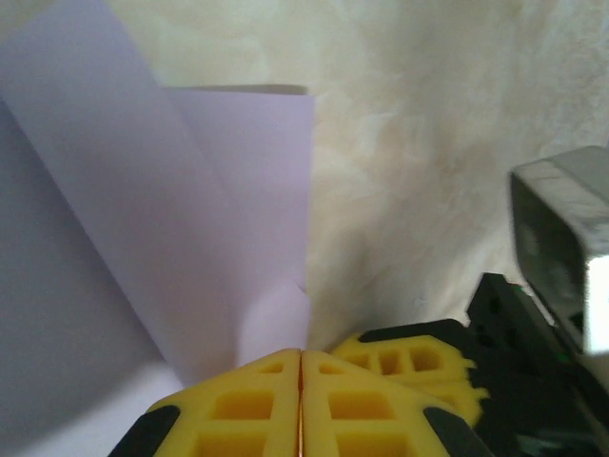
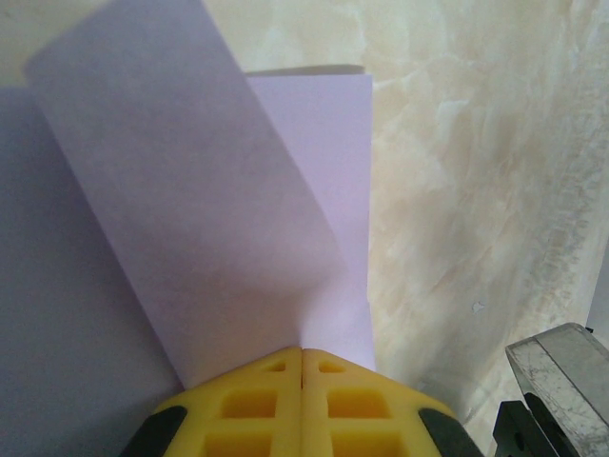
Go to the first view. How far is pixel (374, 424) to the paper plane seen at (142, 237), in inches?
It comes to 2.4 inches.
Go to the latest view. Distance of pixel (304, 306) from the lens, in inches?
It's about 3.7 inches away.
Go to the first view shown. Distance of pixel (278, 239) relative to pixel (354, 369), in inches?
It's about 1.8 inches.
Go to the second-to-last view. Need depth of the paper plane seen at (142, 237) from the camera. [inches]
Close to 3.3 inches.
